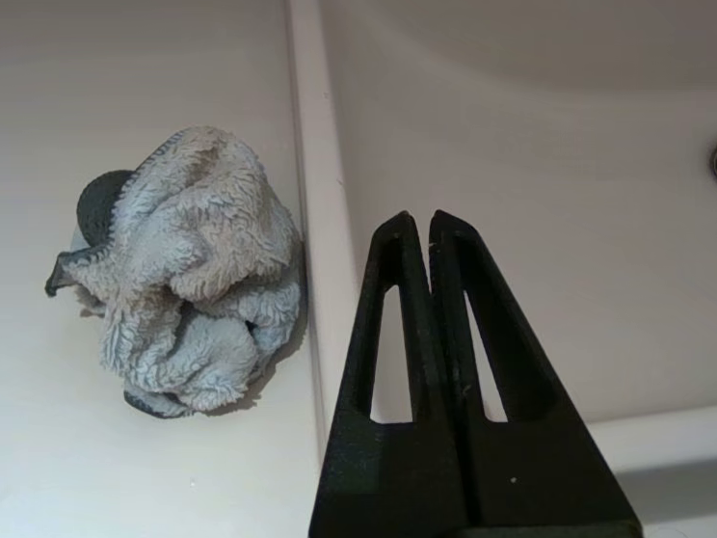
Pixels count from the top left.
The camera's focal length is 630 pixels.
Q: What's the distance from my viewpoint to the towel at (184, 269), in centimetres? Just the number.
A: 21.2
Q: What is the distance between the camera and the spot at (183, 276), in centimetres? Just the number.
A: 21.3
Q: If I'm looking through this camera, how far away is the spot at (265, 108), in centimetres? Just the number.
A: 38.3
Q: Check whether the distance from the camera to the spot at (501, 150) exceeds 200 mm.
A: Yes
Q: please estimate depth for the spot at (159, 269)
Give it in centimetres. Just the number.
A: 20.7
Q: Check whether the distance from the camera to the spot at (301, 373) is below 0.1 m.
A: No
